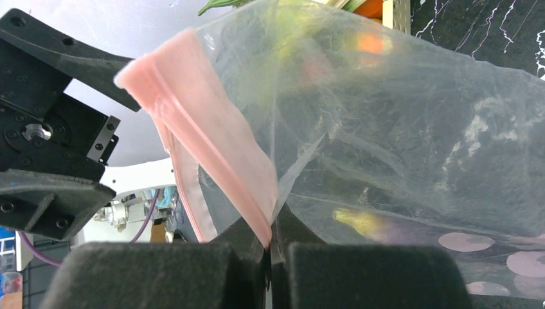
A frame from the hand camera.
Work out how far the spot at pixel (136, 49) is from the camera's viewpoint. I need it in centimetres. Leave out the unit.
63.2
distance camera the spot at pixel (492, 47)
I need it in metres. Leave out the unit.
0.286
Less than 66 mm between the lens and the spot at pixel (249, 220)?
No
